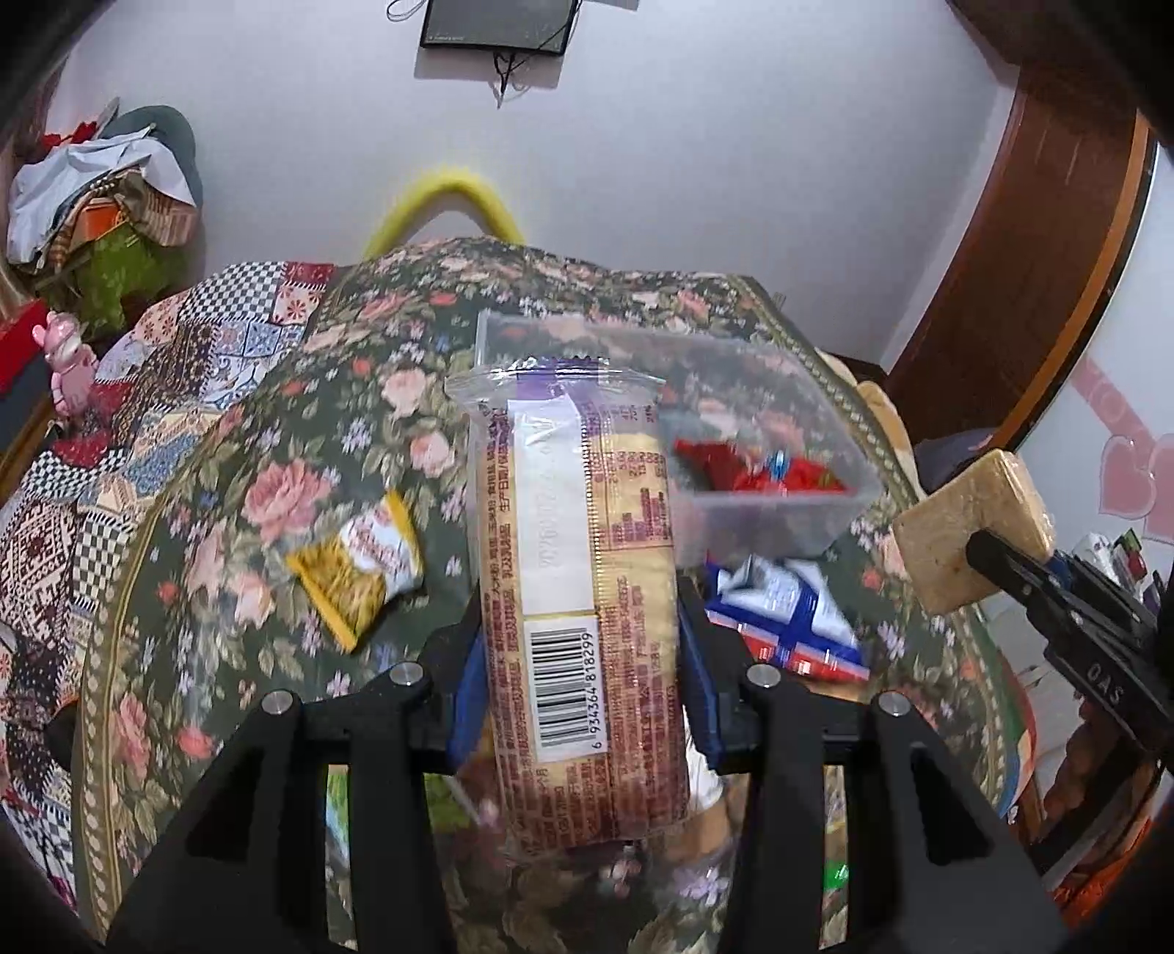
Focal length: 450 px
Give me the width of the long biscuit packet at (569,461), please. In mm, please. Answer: approximately 41 mm
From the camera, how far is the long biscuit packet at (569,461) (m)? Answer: approximately 0.095 m
